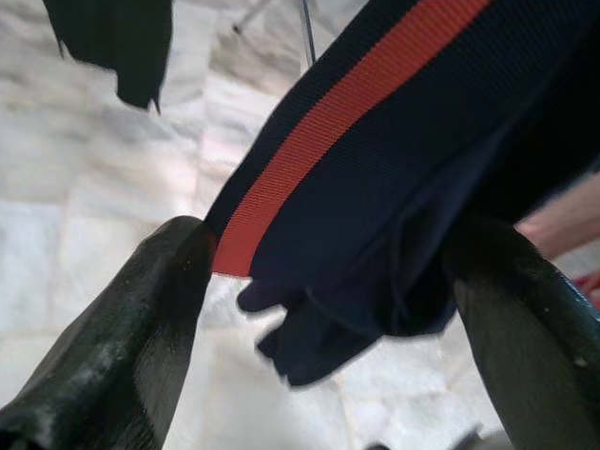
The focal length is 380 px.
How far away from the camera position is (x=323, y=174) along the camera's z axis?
8.5cm

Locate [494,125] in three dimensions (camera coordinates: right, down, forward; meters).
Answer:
(0.040, -0.021, 0.079)

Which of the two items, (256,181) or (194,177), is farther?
(194,177)

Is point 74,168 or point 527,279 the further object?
point 74,168

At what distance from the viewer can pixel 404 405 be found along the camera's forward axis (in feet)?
2.49

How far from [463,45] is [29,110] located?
1.09 m

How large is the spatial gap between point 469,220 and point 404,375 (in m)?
0.79

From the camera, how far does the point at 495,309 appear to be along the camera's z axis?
2.96 inches

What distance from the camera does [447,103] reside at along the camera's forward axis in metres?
0.08

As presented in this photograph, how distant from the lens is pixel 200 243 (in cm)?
8.4

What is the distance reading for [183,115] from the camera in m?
1.01

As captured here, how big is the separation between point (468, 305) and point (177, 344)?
0.204ft

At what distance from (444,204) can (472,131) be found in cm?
1.8

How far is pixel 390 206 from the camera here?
96 mm

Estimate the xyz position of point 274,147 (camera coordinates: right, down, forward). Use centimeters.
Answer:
(-0.5, -1.6, 8.1)

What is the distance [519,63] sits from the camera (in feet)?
0.23

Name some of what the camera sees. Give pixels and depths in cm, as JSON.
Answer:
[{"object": "red-striped fabric", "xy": [376, 139], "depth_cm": 7.9}]
